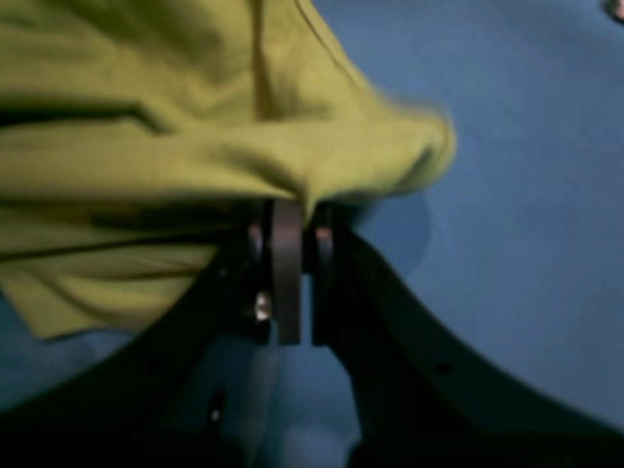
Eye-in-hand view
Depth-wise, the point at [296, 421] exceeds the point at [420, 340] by 90 mm.
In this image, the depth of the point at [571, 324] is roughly 138 mm.
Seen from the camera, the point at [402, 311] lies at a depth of 69 mm.
